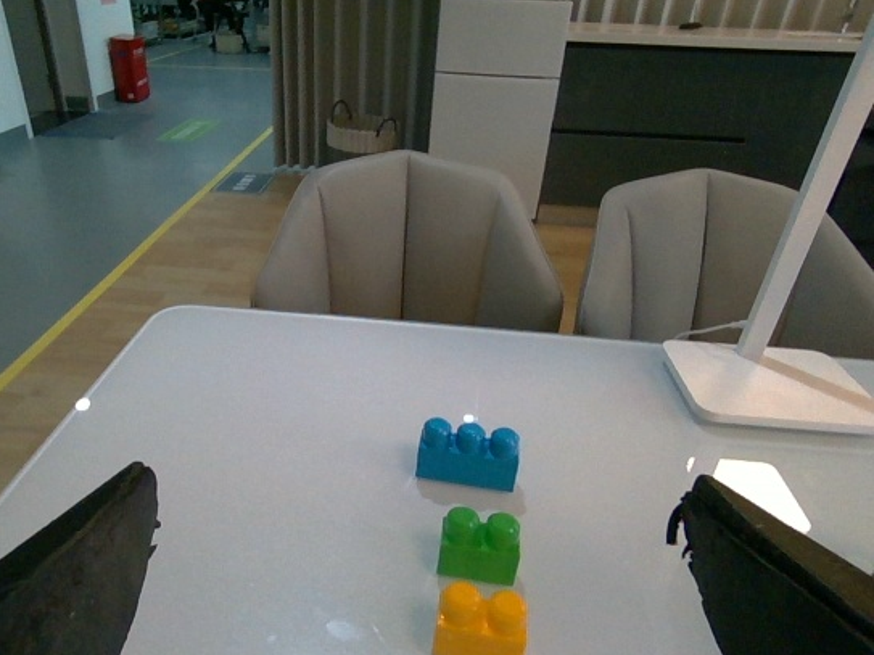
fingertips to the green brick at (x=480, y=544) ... Right 8.7 cm, down 31.0 cm, forward 28.3 cm
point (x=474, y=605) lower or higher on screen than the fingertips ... Lower
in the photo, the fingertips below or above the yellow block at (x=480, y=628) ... Above
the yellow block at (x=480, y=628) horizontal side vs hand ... Right
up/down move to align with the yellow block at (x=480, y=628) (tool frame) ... Down 31.1 cm
